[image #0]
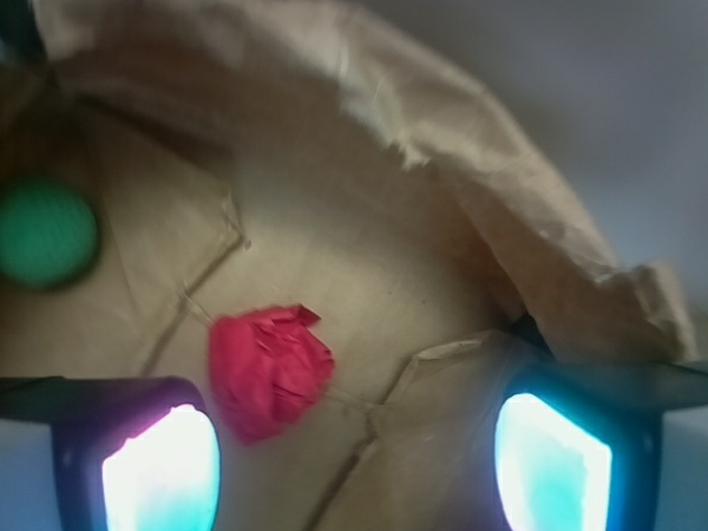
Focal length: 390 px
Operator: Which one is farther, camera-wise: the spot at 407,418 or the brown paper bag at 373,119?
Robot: spot at 407,418
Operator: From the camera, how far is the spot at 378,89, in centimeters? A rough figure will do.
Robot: 9
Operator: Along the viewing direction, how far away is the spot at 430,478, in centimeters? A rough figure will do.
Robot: 18
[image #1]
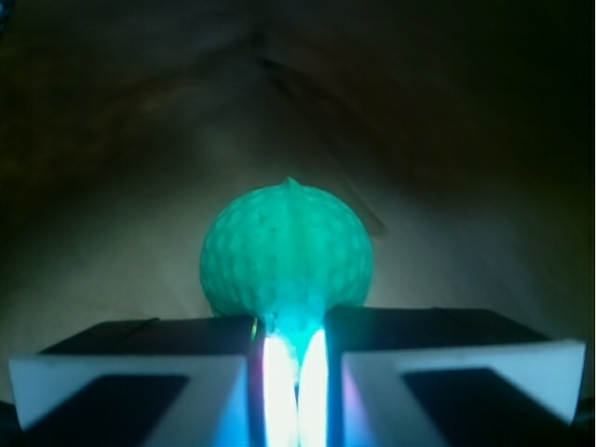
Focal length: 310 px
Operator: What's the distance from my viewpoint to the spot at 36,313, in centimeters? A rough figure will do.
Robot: 10
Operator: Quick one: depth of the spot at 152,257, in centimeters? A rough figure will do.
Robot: 11
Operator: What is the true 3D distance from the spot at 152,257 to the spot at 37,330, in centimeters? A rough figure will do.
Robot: 5
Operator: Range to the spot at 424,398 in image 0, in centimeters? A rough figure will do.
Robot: 19
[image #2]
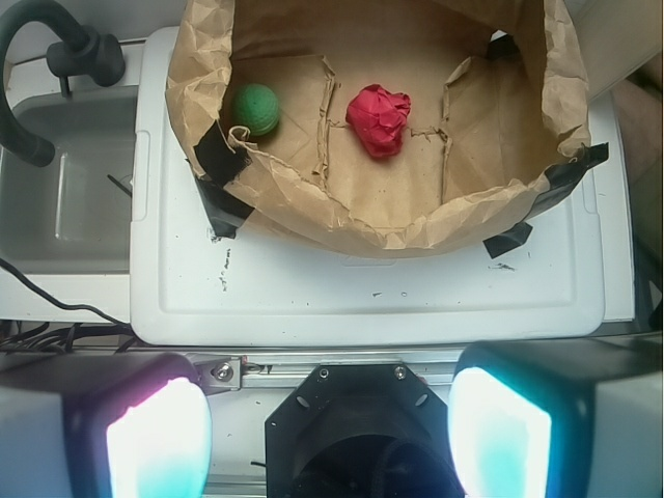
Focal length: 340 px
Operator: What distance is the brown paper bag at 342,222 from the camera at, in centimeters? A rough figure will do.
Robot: 16
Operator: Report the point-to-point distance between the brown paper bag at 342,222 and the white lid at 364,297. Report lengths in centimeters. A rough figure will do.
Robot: 13
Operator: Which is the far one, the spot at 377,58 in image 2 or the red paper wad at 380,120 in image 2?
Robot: spot at 377,58 in image 2
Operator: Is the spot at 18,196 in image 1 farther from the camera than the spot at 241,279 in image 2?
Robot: Nope
